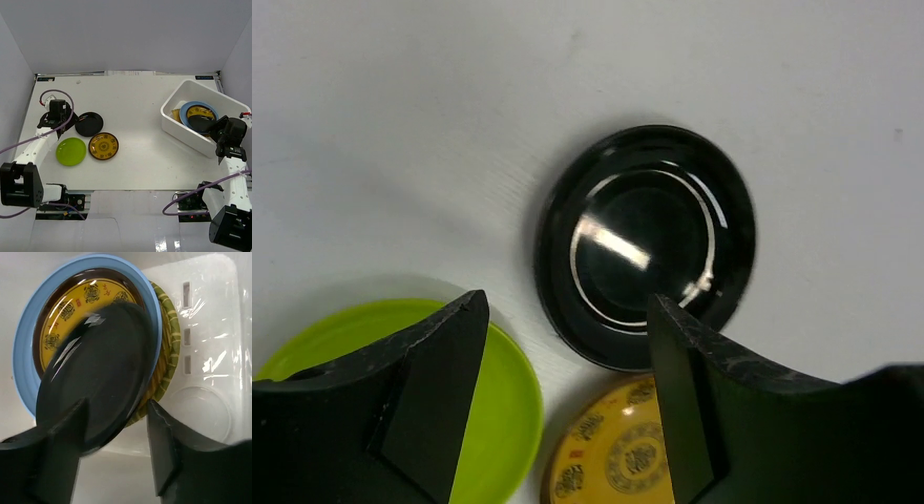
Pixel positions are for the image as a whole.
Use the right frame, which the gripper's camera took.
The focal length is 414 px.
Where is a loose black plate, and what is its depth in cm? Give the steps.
Pixel: (646, 247)
Opposite edges: (539, 300), (746, 187)
Span in the image = sqrt((746 - 539)**2 + (300 - 187)**2) = 236 px
Physical span ~ 15.0 cm
Depth = focal length * physical span / span in the image = 414 * 15.0 / 236 = 26.3 cm
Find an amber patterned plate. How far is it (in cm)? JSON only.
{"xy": [609, 456], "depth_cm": 28.1}
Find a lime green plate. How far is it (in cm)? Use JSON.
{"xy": [515, 410], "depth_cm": 24.4}
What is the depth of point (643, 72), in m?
0.247
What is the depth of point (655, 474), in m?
0.298
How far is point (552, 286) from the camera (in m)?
0.235
